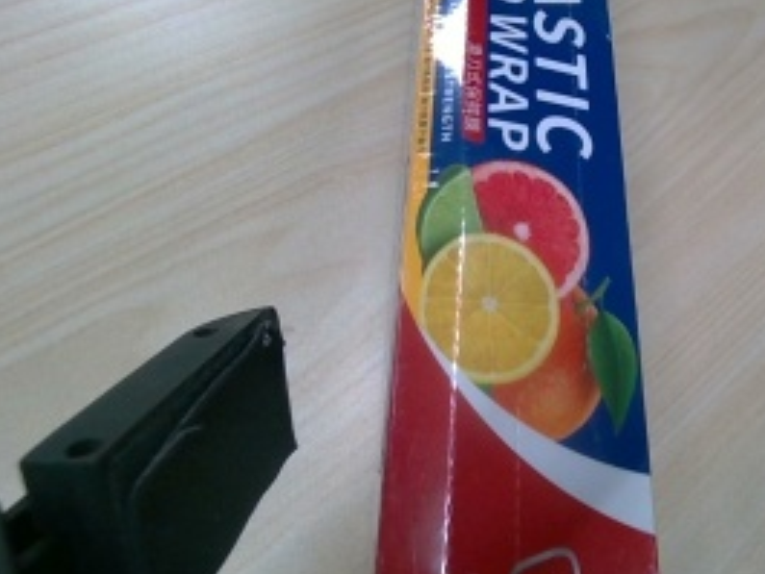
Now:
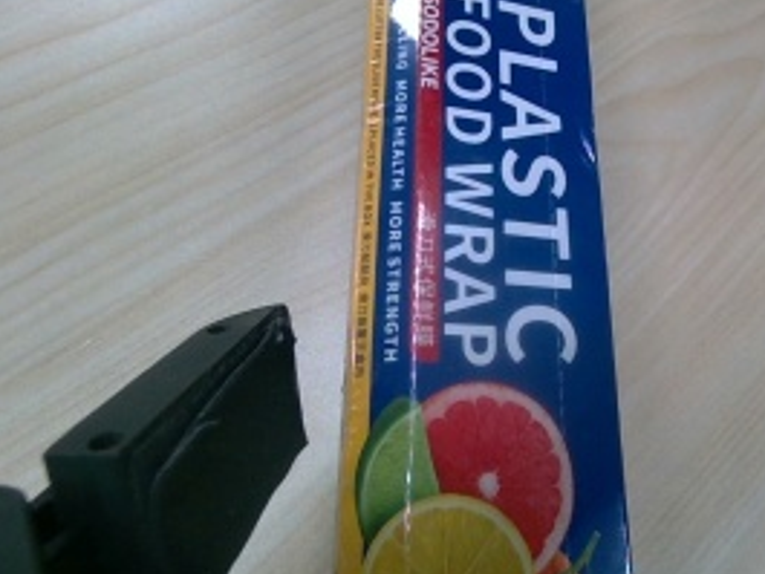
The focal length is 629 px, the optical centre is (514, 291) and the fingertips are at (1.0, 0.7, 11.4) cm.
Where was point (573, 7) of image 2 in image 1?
out of view
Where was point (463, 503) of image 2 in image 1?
[501, 240]
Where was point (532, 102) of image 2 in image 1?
out of view
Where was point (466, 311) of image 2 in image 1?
[505, 113]
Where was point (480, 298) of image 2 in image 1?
[516, 105]
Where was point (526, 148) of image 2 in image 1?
[553, 11]
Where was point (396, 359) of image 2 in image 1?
[450, 139]
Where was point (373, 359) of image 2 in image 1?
[432, 138]
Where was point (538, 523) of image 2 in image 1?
[561, 263]
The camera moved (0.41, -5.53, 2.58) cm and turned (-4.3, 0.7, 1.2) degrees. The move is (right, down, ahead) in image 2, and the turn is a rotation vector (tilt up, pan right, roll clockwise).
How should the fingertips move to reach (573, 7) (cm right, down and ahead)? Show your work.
Match in image 1: out of view, so can't triangulate
Depth by eye ~ 14.9 cm
Right of the camera = (x - centre x) * depth / focal length = (573 - 514) * 14.9 / 629 = 1.4 cm
Down from the camera = (y - centre y) * depth / focal length = (7 - 291) * 14.9 / 629 = -6.7 cm
From the fingertips = (right, down, depth) - fingertips = (1.4, -6.7, 14.9) - (1.0, 0.7, 11.4) = (0.4, -7.4, 3.5) cm
Between the fingers? no
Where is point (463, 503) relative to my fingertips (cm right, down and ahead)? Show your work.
Match in image 1: (501, 240)
Lens distortion: small
Corrected for the turn = (501, 240) rotated by (4.3, -0.7, -1.2) degrees = (492, 192)
Parallax in y = 192 - 503 = -311 px
Pixels from centre = 192 - 291 = -99 px
Depth = (focal length * move down - pixels from centre * move ahead) / parallax = (629 * (-5.53) - (-99) * 2.58) / (-311) = (-3478.37 - (-255.42)) / (-311) = -3222.95 / (-311) = 10.4 cm
Right of the camera = (x - centre x) * depth / focal length = (463 - 514) * 10.4 / 629 = -0.8 cm
Down from the camera = (y - centre y) * depth / focal length = (503 - 291) * 10.4 / 629 = 3.5 cm
From the fingertips = (right, down, depth) - fingertips = (-0.8, 3.5, 10.4) - (1.0, 0.7, 11.4) = (-1.8, 2.8, -1.0) cm
Between the fingers? no
